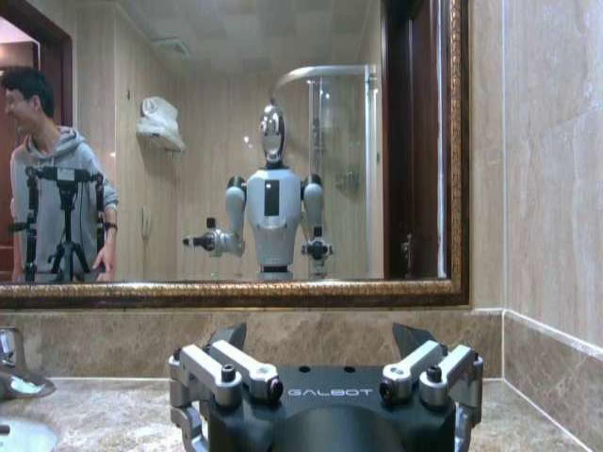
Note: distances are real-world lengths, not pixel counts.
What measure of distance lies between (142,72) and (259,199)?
37.42 inches

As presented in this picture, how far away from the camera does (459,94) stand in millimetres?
718

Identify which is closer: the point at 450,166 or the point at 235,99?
the point at 450,166

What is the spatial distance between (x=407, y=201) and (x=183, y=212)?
1255 millimetres

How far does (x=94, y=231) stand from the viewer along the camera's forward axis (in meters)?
1.159

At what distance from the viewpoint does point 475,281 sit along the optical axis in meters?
0.732

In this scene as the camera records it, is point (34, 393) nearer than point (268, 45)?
Yes

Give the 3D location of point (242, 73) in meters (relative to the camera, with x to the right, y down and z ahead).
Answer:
(-0.361, -0.718, 1.832)

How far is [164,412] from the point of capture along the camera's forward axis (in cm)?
61.1

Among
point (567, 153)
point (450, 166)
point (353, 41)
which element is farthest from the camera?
point (353, 41)

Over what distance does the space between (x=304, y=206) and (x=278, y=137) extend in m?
0.210

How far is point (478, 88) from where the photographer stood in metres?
0.729

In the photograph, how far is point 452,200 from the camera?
0.721 meters

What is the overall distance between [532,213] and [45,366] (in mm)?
1149

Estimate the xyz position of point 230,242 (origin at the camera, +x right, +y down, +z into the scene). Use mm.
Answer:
(-267, 24, 1132)

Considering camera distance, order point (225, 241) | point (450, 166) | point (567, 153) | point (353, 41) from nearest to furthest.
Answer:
point (567, 153)
point (450, 166)
point (225, 241)
point (353, 41)

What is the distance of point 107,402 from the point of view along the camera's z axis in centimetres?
64.8

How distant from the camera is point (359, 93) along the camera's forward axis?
5.428 ft

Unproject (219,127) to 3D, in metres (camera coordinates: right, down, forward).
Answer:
(-0.503, -0.478, 1.841)

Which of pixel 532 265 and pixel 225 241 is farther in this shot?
pixel 225 241

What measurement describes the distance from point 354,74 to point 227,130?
30.55 inches

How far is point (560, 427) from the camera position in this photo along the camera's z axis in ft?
1.808

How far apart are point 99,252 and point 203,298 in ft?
2.259
